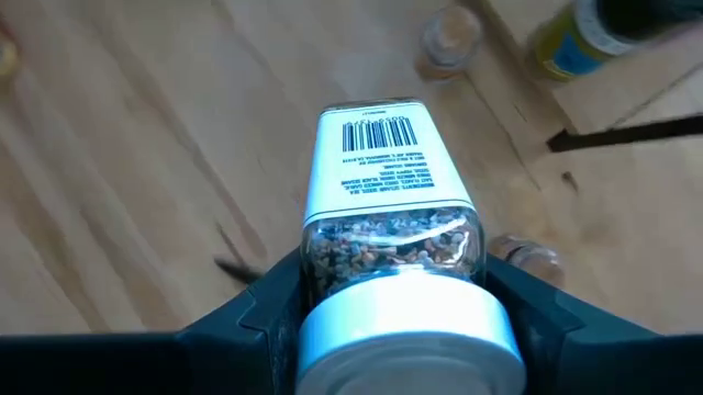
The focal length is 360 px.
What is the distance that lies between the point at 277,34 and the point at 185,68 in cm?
8.4

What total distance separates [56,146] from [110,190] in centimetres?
6.1

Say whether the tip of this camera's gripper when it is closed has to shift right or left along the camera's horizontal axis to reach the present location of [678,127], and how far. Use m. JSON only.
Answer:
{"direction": "right", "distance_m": 0.143}

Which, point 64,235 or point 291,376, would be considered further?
point 64,235

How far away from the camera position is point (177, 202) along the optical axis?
1.006 ft

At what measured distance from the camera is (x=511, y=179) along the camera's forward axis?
0.296 meters

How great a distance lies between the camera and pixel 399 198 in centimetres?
8.3

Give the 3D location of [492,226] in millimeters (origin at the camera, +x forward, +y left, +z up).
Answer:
(298, -113, -24)

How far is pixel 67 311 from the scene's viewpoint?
12.39 inches

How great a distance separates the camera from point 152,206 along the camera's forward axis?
0.308 metres

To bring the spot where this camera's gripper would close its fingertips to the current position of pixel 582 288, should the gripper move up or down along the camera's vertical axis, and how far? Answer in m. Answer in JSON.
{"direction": "down", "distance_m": 0.058}

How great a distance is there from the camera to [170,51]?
300mm

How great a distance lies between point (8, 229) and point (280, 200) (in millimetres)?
246

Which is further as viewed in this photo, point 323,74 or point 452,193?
point 323,74

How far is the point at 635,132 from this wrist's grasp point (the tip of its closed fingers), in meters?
0.177

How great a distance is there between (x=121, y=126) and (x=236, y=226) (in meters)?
0.132

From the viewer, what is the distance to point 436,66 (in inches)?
9.89

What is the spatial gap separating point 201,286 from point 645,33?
0.341 metres

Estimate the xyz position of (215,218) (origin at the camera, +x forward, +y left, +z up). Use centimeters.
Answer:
(30.6, 12.3, -1.8)

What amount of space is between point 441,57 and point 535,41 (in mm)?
64

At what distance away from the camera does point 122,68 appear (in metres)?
0.302

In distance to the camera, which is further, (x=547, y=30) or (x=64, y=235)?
(x=64, y=235)

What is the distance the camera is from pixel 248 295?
7.1cm

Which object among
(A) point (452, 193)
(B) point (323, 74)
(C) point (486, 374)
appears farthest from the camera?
(B) point (323, 74)

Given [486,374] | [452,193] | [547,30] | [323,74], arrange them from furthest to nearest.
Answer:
[323,74]
[547,30]
[452,193]
[486,374]

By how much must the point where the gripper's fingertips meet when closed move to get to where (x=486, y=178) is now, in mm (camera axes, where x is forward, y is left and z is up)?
(187, -96, 35)

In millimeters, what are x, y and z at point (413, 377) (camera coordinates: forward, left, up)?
(62, -10, -32)
